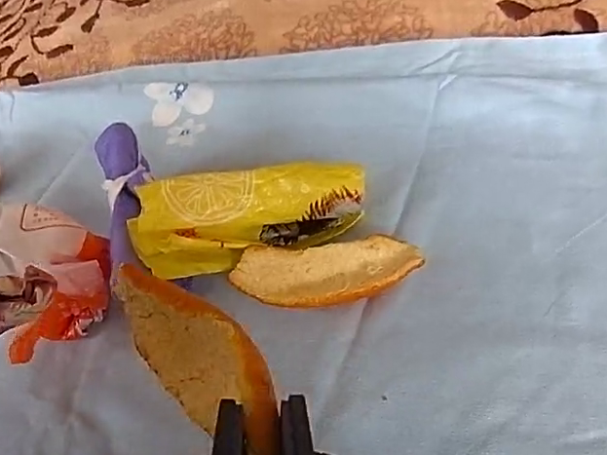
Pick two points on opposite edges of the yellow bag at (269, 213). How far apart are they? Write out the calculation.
Actual size ≈ 9.1 cm
Edges: (130, 233), (362, 200)
Size in the image = √((362 − 130)² + (233 − 200)²) = 234 px
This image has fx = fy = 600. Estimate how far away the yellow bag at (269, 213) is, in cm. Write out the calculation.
Depth = focal length × actual size / size in the image = 600 × 9.1 / 234 = 23.3 cm
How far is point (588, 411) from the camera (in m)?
0.17
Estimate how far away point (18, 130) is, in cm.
38.1
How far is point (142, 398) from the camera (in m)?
0.22
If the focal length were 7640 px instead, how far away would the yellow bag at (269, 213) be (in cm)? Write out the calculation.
Depth = focal length × actual size / size in the image = 7640 × 9.1 / 234 = 297.1 cm
